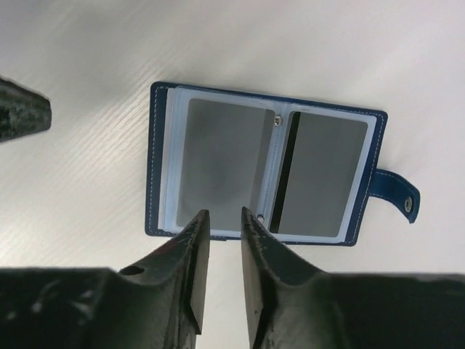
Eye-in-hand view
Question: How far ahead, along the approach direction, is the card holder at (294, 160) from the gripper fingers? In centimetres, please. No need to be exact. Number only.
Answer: 5

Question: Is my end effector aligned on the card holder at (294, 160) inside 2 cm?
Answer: no

